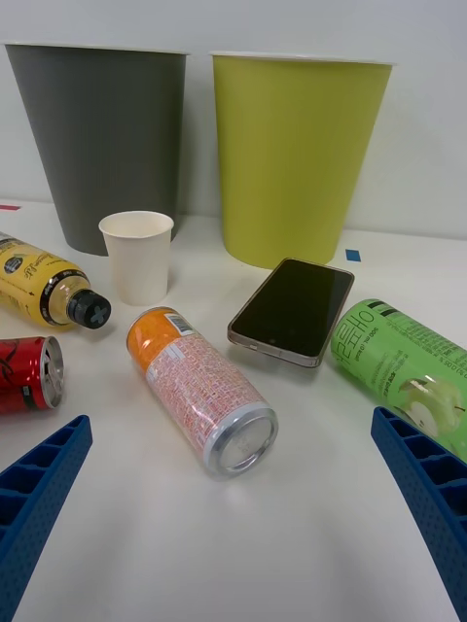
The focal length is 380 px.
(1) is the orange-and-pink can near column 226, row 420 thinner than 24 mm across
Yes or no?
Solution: no
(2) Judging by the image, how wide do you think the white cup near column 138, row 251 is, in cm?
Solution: 5.8 cm
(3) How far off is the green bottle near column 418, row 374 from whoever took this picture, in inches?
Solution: 10.0 in
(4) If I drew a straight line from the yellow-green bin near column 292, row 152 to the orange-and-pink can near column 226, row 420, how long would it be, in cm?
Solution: 29.7 cm
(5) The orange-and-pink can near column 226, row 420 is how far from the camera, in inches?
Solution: 8.6 in
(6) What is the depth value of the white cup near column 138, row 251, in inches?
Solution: 14.1 in
